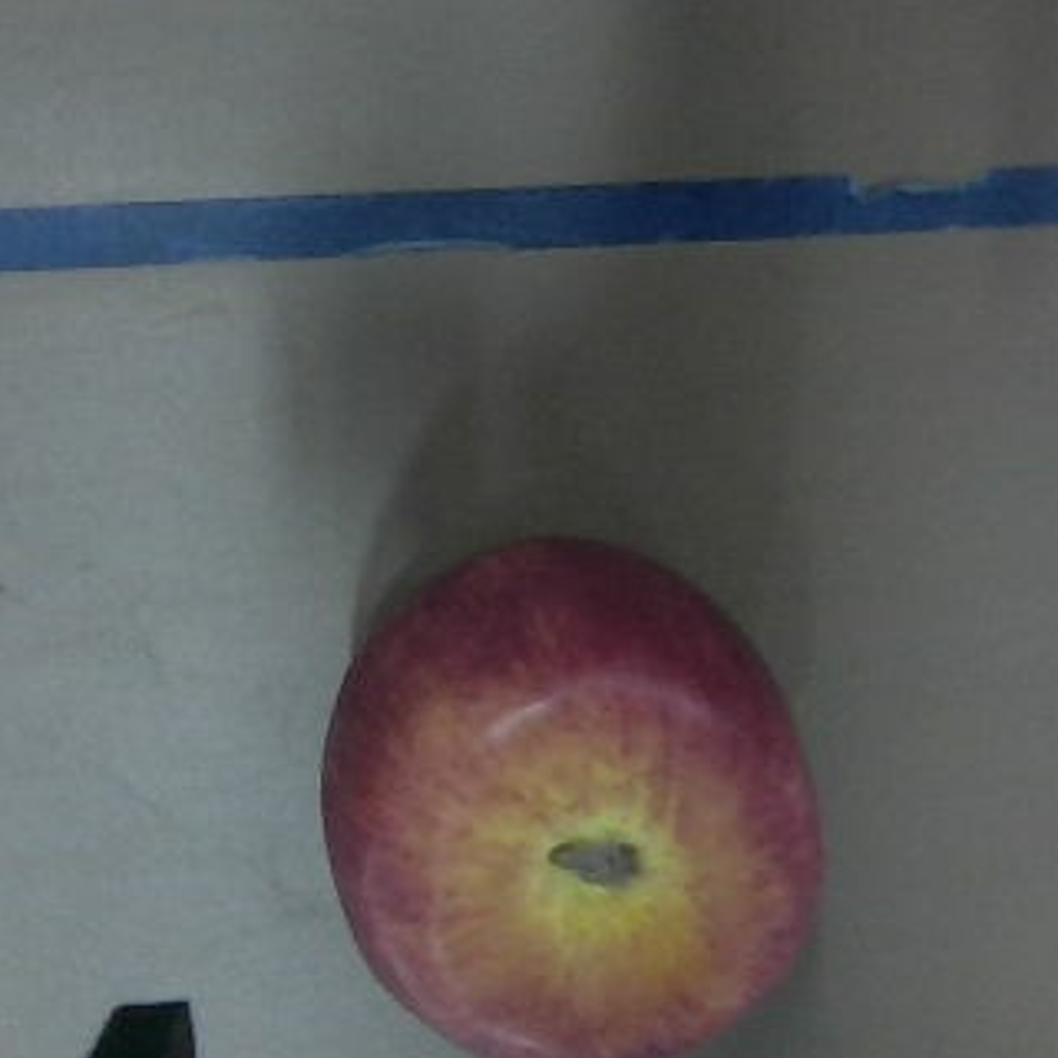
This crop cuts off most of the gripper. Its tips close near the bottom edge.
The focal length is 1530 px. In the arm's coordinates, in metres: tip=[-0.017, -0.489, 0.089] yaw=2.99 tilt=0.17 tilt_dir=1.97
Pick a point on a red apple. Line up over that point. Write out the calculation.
Red apple: pixel (573, 801)
Going straight down, the gripper lands at: (591, 798)
Error right in the picture ≈ -0.002 m
Error up in the picture ≈ 0.000 m
Picture right, in the arm's axes = (cos(yaw), sin(yaw)) = (cos(2.99), sin(2.99)) = (-0.989, 0.151)
Picture up, in the arm's axes = (-sin(yaw), cos(yaw)) = (-0.151, -0.989)
Move = error right · picture right + error up · picture up = -0.002 · (-0.989, 0.151) + 0.000 · (-0.151, -0.989) = (0.002, 0.000) m
New position = tip + move = (-0.017, -0.489) + (0.002, 0.000) = (-0.015, -0.489) m
Distance to move = √(0.002² + 0.000²) = 0.002 m
Lined up already (within 0.02 m)? 0.002 < 0.02, so yes
